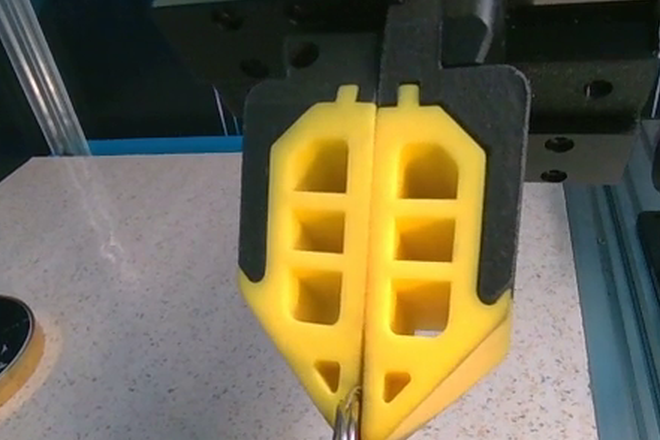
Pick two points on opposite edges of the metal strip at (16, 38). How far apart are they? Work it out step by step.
True span ≈ 5.0 cm
Endpoints: (4, 44), (39, 28)
Span in the image = sqrt((39 - 4)^2 + (44 - 28)^2) = 38 px
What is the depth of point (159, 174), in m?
0.720
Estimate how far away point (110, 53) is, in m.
0.775
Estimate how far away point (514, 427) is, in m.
0.359
